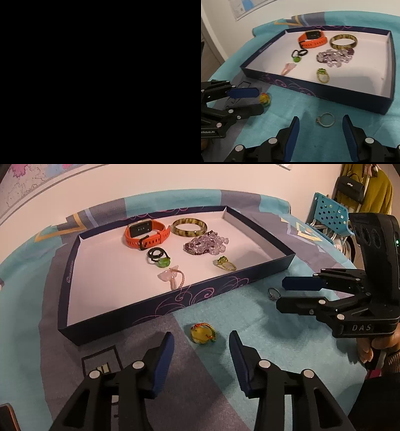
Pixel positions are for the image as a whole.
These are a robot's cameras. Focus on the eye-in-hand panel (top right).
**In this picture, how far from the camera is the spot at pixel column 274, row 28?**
About 49.0 cm from the camera.

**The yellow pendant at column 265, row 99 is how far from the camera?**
Roughly 17.8 cm.

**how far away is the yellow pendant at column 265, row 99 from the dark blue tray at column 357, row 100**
roughly 13.5 cm

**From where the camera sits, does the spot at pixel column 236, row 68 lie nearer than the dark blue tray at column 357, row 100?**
No

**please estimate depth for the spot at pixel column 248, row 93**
19.3 cm.

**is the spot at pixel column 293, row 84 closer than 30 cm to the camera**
Yes

